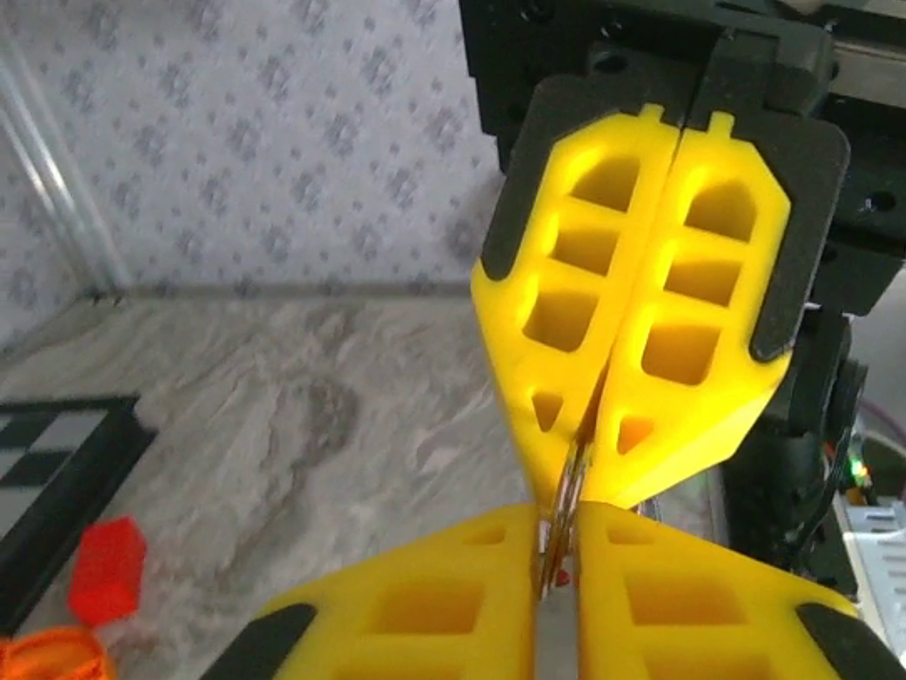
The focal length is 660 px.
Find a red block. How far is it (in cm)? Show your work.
Position in the image: (106, 585)
Endpoints: (100, 623), (114, 520)
Size in the image = √((114 - 100)² + (623 - 520)²) = 104 px
True size ≈ 6.4 cm
Depth = focal length · true size / size in the image = 660 · 6.4 / 104 = 40.6 cm
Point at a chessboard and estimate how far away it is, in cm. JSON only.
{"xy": [69, 451], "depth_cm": 49.1}
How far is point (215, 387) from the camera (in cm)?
61.1
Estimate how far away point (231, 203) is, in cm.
77.6
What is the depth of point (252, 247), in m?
0.805
